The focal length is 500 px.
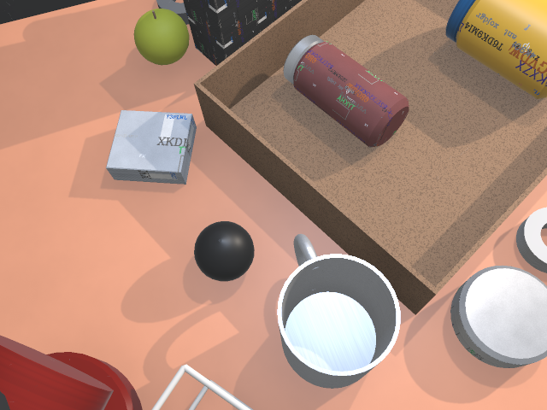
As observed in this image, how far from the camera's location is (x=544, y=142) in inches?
20.90

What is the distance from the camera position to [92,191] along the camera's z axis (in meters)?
0.53

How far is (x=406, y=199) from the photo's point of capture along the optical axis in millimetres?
510

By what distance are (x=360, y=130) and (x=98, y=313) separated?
1.033ft

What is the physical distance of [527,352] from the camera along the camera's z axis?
41.3 centimetres

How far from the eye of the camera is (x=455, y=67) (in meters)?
0.58

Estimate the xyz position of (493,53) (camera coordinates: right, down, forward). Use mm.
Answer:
(230, -159, 524)

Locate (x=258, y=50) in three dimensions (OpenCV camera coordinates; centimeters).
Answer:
(-1.6, -16.5, 53.0)

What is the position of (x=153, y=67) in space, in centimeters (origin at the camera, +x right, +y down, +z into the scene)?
(-14.6, -16.8, 60.1)

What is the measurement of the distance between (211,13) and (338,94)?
0.507 ft

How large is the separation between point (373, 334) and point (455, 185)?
178 mm

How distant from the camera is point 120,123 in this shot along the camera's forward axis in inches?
21.03

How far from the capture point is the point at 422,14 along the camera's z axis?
2.012 feet

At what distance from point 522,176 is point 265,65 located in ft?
0.98

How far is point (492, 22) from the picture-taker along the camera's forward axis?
0.51 metres

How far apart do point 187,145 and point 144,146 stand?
45 mm

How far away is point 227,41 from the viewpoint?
54.1 centimetres

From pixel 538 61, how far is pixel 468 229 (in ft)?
0.59
